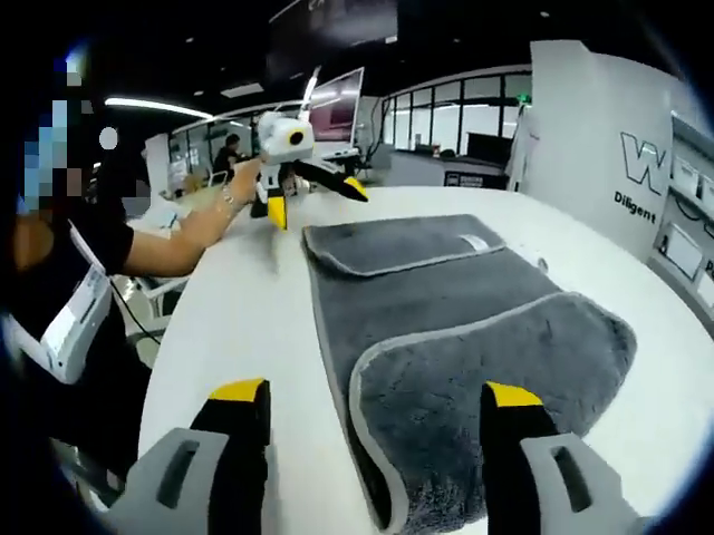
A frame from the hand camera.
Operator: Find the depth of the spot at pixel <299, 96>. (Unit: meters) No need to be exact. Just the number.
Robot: 4.27
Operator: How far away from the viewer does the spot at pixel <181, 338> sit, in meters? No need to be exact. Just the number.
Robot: 0.19
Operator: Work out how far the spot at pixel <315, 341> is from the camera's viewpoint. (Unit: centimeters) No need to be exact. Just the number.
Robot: 20
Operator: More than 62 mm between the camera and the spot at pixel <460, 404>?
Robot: Yep.
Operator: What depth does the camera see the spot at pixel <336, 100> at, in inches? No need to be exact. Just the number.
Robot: 22
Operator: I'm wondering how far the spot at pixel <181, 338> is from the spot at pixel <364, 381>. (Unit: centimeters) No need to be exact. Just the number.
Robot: 20
